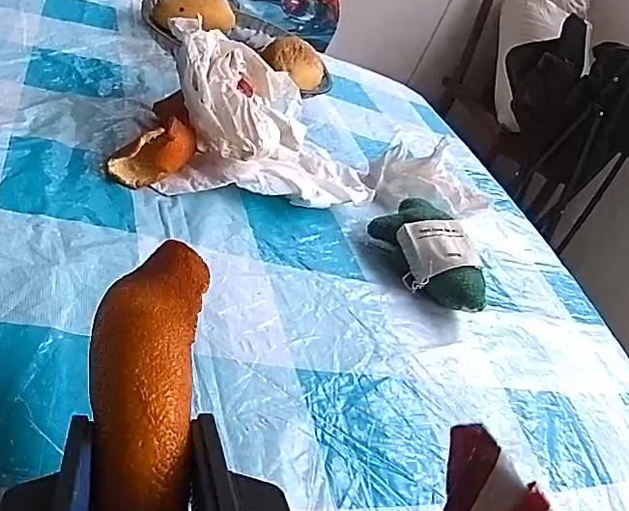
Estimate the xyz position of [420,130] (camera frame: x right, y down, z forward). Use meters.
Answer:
(0.094, -0.104, 0.495)

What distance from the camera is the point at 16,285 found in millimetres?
167

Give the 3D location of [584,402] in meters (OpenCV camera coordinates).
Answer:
(0.146, 0.071, 0.284)

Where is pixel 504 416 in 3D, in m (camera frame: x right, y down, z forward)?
(0.085, 0.066, 0.241)

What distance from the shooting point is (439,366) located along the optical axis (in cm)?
24.6

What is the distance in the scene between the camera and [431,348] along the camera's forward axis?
25.5cm

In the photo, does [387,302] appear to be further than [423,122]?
No

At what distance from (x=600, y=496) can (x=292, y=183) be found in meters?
0.20

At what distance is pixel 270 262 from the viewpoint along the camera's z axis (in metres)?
0.24

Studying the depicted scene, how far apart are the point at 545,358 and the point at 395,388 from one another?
0.12 m

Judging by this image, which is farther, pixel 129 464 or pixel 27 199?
pixel 27 199

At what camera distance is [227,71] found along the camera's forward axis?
0.896 feet

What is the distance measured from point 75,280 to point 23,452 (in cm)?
6.9

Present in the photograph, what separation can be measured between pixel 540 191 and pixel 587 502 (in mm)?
1205

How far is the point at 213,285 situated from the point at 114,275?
3.8 centimetres

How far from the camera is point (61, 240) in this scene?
19.3 centimetres

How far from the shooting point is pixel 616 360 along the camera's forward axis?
1.121 ft

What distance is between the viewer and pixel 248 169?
0.888 ft

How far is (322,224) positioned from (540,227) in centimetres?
119.4

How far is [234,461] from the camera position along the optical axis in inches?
6.25

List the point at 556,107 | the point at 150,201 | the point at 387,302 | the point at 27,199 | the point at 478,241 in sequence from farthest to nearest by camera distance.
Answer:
the point at 556,107 → the point at 478,241 → the point at 387,302 → the point at 150,201 → the point at 27,199

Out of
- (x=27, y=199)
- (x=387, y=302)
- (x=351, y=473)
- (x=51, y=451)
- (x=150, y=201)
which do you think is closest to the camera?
(x=51, y=451)

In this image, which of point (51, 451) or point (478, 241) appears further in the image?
point (478, 241)
